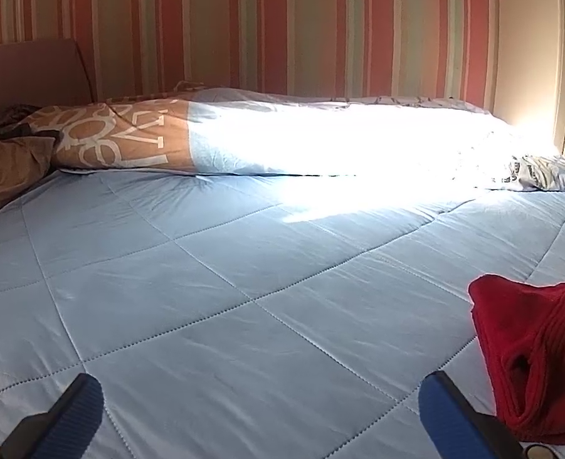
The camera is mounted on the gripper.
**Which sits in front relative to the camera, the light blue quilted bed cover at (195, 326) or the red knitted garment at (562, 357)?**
red knitted garment

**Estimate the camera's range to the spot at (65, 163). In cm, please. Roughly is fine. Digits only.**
106

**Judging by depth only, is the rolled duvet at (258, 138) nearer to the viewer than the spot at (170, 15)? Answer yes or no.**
yes

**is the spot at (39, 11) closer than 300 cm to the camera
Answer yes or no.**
yes

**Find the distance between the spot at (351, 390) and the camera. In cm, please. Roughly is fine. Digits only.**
37

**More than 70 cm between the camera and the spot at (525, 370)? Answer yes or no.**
no

